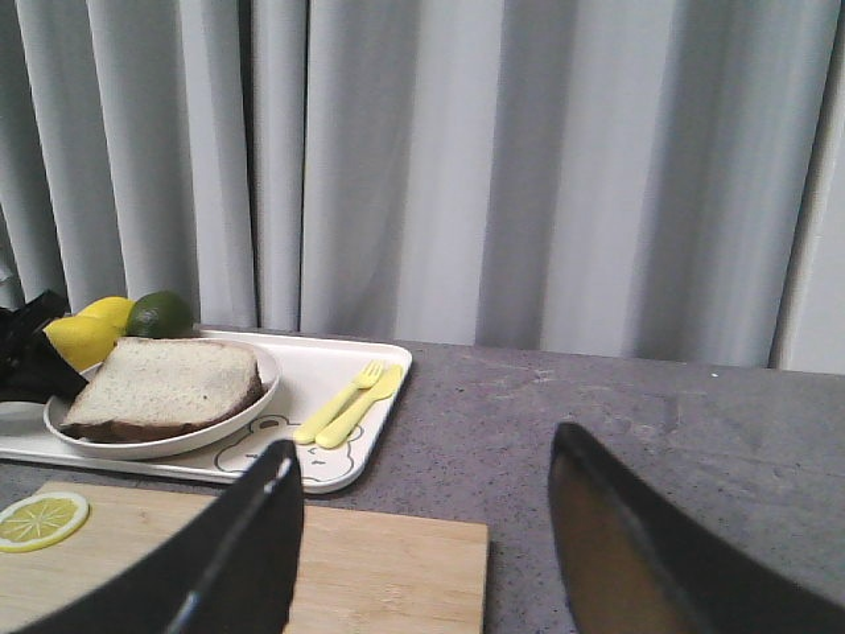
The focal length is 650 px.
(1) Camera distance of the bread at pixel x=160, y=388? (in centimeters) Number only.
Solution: 55.5
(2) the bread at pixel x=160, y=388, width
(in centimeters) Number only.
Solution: 14.5
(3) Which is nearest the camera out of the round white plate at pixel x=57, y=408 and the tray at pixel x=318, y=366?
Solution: round white plate
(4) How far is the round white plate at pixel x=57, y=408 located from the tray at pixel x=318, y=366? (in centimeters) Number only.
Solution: 24.9
